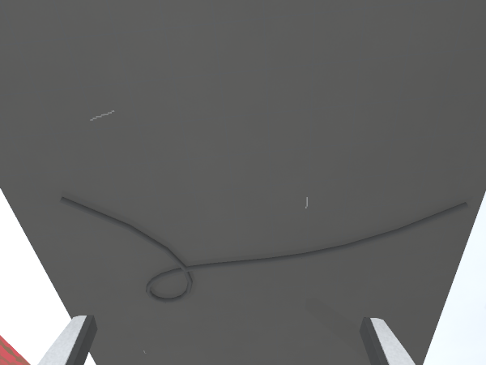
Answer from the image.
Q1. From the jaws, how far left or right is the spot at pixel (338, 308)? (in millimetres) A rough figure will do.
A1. 78 right

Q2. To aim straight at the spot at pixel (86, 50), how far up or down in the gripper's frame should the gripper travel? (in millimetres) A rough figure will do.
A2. 76 up

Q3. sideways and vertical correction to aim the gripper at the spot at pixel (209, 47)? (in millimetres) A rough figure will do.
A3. 9 left and 77 up

